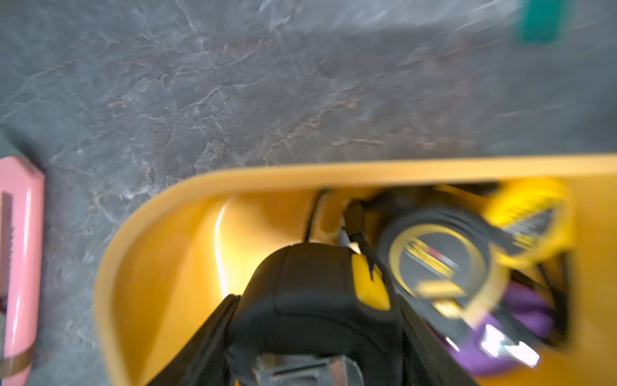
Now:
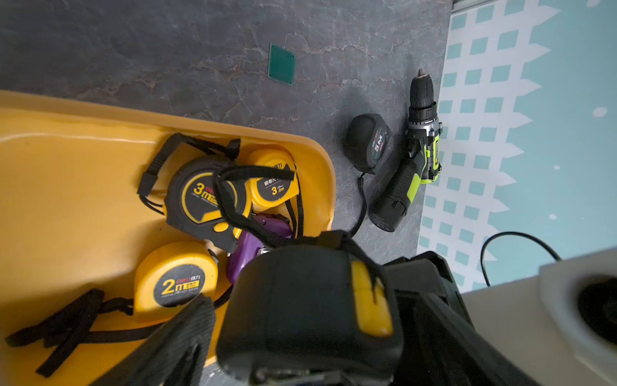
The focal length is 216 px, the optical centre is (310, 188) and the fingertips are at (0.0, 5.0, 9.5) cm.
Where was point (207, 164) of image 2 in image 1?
[429, 215]
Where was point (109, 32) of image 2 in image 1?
[314, 52]
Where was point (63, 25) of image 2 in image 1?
[277, 62]
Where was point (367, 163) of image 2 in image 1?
out of view
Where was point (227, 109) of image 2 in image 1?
[442, 115]
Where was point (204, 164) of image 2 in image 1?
[424, 214]
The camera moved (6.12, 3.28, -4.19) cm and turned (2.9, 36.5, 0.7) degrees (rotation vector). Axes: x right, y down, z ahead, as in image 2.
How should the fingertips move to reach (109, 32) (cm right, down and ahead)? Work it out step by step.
Match in image 1: (314, 52)
Lens distortion: small
Corrected for the turn = (314, 52) rotated by (-2.9, -36.5, -0.7) degrees = (157, 40)
Shift in x = 157 - 109 = 48 px
Pixels from centre = 157 - 310 = -153 px
Depth = (focal length * move right - pixels from centre * move ahead) / shift = (216 * 6.12 - (-153) * (-4.19)) / 48 = (1321.92 - 641.07) / 48 = 680.85 / 48 = 14.2 cm
Right of the camera ~ -13.3 cm
Down from the camera ~ -9.7 cm
From the fingertips = (right, down, depth) - fingertips = (-13.3, -9.7, 14.2) - (0.0, 5.0, 9.5) = (-13.3, -14.7, 4.7) cm
Between the fingers? no
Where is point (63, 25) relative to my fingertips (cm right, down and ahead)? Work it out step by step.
Match in image 1: (277, 62)
Lens distortion: small
Corrected for the turn = (277, 62) rotated by (-2.9, -36.5, -0.7) degrees = (95, 32)
Shift in x = 95 - 63 = 32 px
Pixels from centre = 95 - 310 = -215 px
Depth = (focal length * move right - pixels from centre * move ahead) / shift = (216 * 6.12 - (-215) * (-4.19)) / 32 = (1321.92 - 900.85) / 32 = 421.07 / 32 = 13.2 cm
Right of the camera ~ -15.1 cm
Down from the camera ~ -9.4 cm
From the fingertips = (right, down, depth) - fingertips = (-15.1, -9.4, 13.2) - (0.0, 5.0, 9.5) = (-15.1, -14.4, 3.7) cm
Between the fingers? no
